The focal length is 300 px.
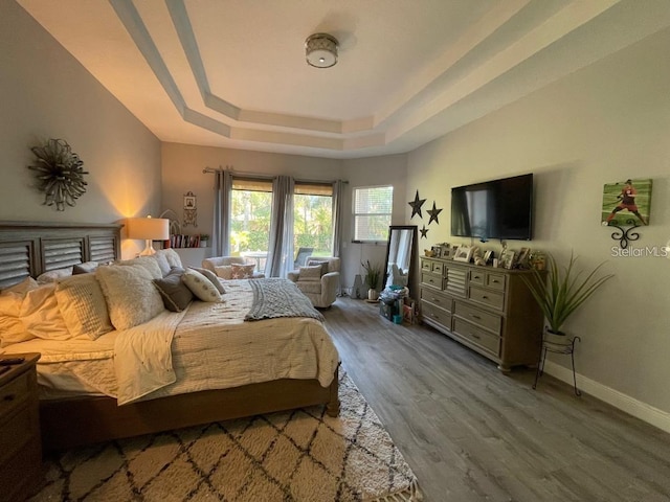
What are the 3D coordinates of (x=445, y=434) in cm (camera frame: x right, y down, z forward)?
(73, 122, 196)

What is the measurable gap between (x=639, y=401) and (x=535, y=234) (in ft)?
4.99

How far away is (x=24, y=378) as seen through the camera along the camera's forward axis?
56.0 inches

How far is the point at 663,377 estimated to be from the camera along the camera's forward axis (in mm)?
2059

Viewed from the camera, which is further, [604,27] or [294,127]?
[294,127]

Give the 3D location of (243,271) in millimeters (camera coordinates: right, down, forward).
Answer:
(-1412, 315, 4547)

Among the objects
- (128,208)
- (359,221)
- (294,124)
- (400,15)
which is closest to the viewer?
(400,15)

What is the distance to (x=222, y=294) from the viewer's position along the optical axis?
9.71 feet

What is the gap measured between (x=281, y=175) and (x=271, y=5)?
3.26m

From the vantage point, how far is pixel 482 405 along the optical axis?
2287mm

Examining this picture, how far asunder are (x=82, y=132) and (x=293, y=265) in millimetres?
3583

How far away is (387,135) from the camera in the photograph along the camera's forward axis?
4691mm

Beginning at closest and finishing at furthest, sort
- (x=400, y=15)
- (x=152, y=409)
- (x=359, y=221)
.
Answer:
(x=152, y=409)
(x=400, y=15)
(x=359, y=221)

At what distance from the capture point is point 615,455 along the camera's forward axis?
180 cm

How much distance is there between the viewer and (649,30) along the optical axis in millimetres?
2055

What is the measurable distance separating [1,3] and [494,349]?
4454 millimetres

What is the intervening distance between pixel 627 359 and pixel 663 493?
3.26 feet

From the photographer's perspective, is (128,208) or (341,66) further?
(128,208)

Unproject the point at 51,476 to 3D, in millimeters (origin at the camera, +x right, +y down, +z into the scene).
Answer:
(-1523, 1214, 1587)

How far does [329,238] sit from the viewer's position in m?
5.91

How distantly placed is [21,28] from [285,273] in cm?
416

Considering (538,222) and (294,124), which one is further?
(294,124)

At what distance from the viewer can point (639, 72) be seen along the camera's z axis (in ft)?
7.13
